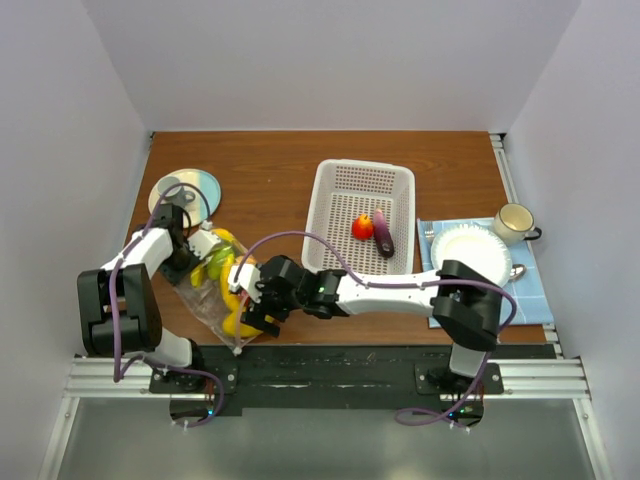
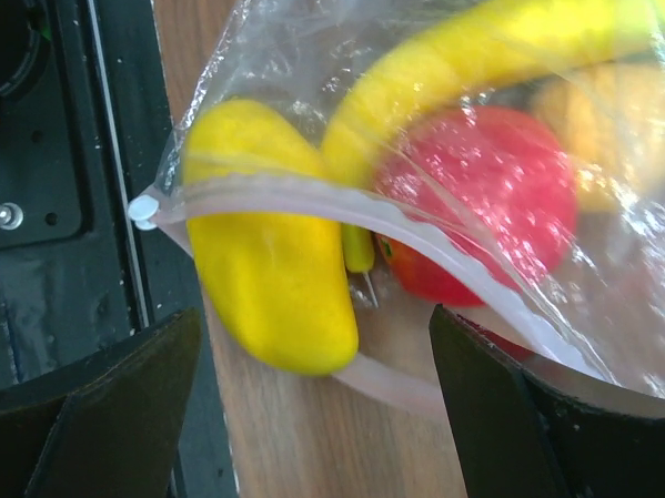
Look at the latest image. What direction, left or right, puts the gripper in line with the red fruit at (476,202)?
right
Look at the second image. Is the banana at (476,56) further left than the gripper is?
nope
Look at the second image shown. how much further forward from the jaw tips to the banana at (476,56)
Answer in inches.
3.8
